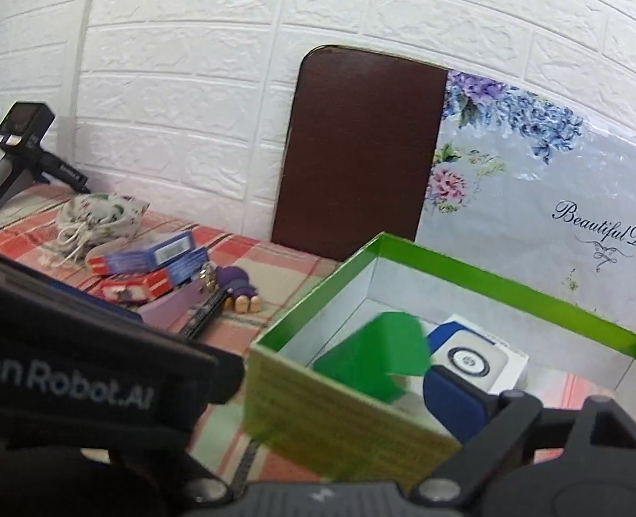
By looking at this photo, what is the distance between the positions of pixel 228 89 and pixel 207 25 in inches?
3.77

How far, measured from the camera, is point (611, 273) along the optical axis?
39.4 cm

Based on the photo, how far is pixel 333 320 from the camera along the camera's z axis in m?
0.290

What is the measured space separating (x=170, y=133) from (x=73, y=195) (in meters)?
0.176

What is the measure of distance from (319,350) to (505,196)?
0.273 m

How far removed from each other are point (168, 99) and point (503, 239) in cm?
45.5

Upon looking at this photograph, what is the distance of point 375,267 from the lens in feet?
1.174

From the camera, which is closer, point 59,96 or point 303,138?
point 303,138

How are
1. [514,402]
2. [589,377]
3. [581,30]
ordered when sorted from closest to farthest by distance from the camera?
[514,402] → [589,377] → [581,30]

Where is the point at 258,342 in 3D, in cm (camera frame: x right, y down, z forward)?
(-2.8, 3.9, 18.2)

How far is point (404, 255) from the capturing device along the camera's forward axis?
34.4cm

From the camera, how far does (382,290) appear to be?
362 millimetres

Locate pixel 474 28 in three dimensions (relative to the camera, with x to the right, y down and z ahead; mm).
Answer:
(174, -262, 369)

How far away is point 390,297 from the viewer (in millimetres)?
360

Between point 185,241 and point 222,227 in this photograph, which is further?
point 222,227

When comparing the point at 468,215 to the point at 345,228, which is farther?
the point at 345,228

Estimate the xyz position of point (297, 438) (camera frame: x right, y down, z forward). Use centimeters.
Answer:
(-1.1, 9.1, 18.6)

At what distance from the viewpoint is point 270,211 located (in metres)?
0.496

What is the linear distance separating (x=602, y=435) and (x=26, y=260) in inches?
17.05

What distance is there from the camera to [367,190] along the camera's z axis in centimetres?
43.9

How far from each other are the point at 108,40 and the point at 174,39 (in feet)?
0.395

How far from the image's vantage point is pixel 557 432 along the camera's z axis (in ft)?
0.232

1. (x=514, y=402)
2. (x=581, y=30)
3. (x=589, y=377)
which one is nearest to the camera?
(x=514, y=402)
